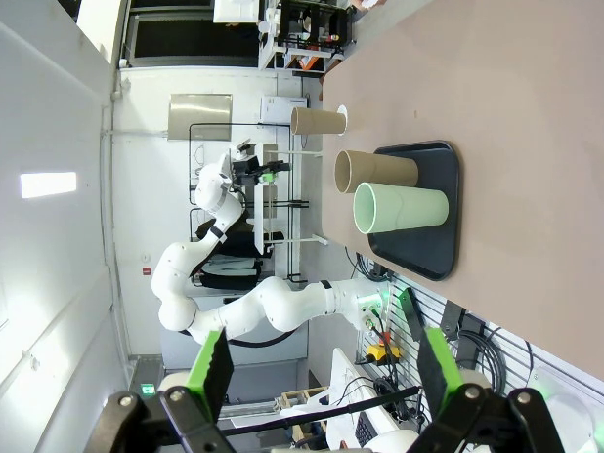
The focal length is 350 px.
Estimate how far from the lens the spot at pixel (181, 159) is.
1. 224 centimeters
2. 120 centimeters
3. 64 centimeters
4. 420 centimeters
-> 4
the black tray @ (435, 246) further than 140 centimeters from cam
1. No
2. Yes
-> 1
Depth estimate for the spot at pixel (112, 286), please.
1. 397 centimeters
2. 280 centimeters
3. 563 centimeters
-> 1
